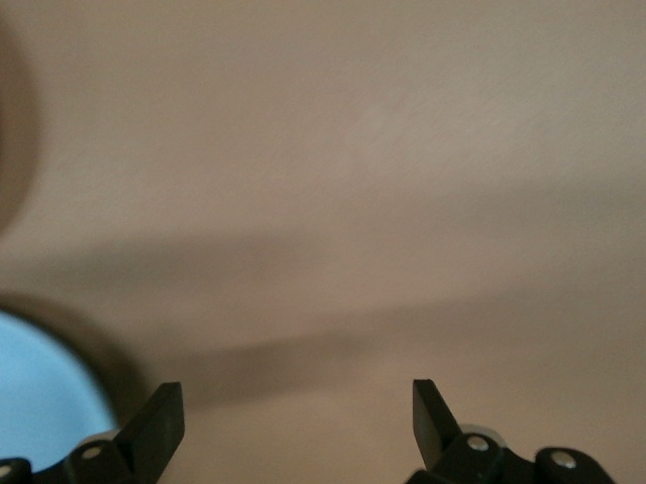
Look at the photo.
(1) What's the range from the camera to point (x=392, y=212)?
Solution: ~9.9 inches
(2) Please tell me the depth of point (x=601, y=436) as seen from the camera.
Solution: ~11.0 inches
(3) Can you tell me whether point (x=558, y=293) or point (x=138, y=441) is closer to the camera?
Solution: Point (x=138, y=441)
(4) How far is point (x=611, y=444) from me, looking through this camera?
Solution: ~11.0 inches
